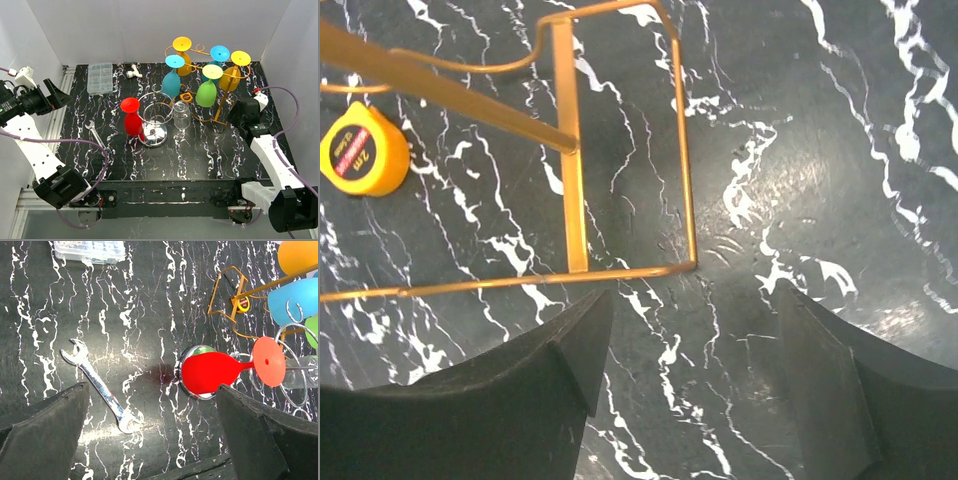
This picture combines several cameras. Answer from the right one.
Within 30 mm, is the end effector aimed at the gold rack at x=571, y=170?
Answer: no
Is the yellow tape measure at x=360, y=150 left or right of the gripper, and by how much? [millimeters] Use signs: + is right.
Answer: -228
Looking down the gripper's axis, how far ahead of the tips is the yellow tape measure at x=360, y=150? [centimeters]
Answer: 16.3
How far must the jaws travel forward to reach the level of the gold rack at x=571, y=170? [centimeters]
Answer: 10.4
